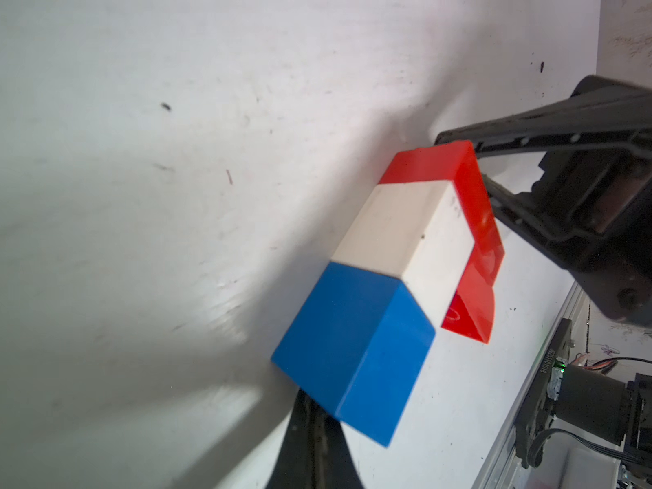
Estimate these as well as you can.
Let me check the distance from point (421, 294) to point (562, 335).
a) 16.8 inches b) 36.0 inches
a
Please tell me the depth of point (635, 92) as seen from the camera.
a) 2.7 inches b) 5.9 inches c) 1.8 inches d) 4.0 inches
d
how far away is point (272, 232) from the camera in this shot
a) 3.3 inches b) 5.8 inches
a
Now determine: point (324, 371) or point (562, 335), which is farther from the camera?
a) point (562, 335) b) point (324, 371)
a
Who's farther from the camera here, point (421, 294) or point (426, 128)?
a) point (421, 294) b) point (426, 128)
b
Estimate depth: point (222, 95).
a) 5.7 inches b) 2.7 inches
b
